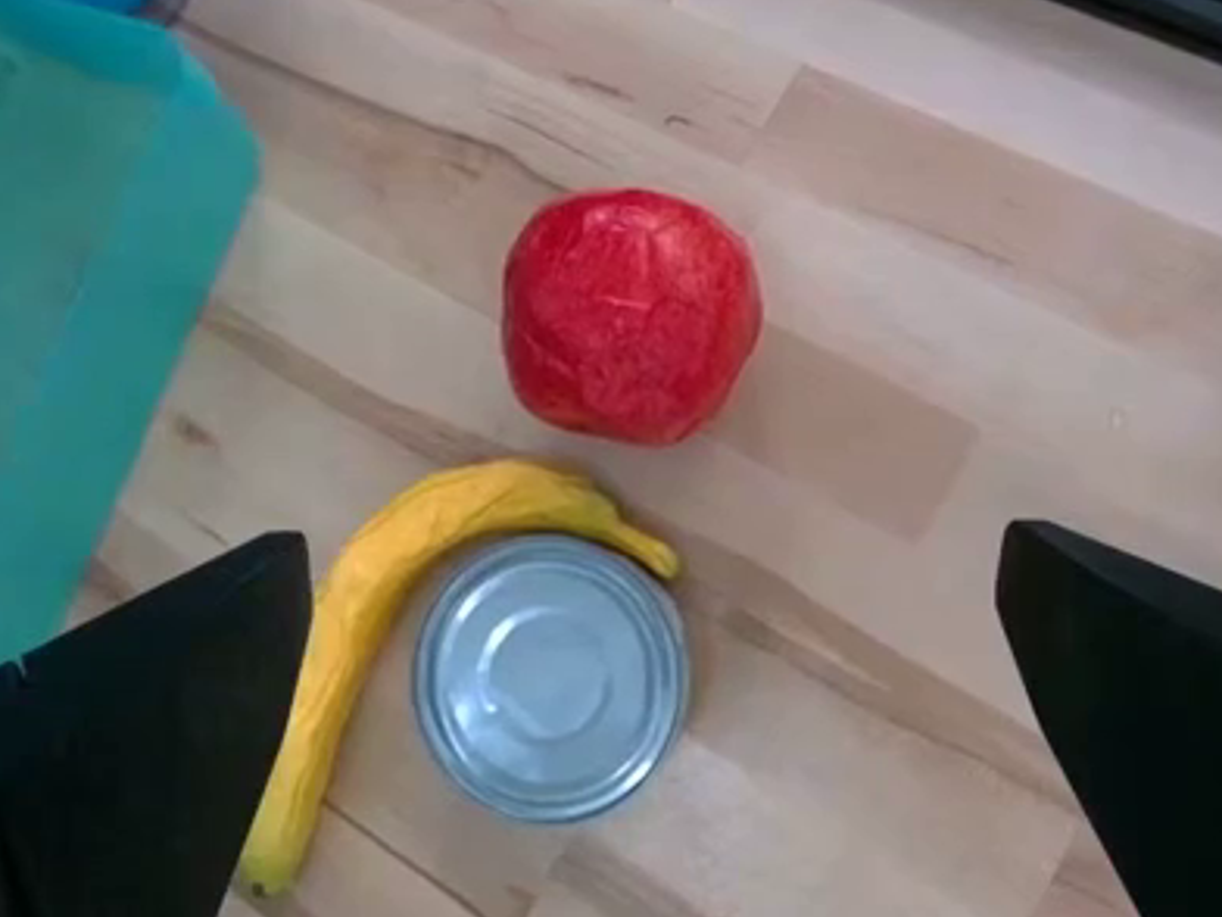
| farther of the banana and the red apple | banana |
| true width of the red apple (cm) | 7.4 |
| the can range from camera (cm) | 31.1 |
